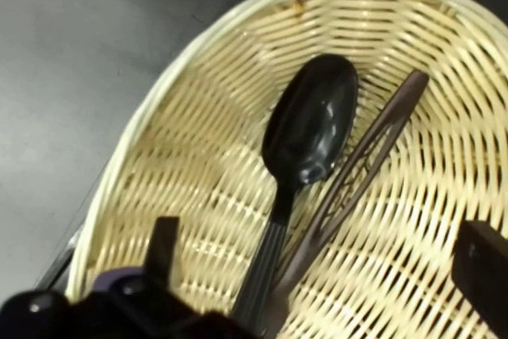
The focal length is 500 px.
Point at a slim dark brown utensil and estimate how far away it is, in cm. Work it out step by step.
Pixel: (386, 129)
Endpoints: (265, 322), (420, 71)
Apparent size = sqrt((420 - 265)^2 + (322 - 71)^2) = 295 px
Real size: about 12.2 cm
Distance = focal length * real size / apparent size = 500 * 12.2 / 295 = 20.7 cm
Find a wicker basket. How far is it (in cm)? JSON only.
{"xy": [474, 166], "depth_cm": 18.8}
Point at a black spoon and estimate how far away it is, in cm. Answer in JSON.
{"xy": [313, 114], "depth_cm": 19.2}
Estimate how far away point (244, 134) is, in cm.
22.2
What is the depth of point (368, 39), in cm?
18.6
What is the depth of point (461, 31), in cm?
16.6
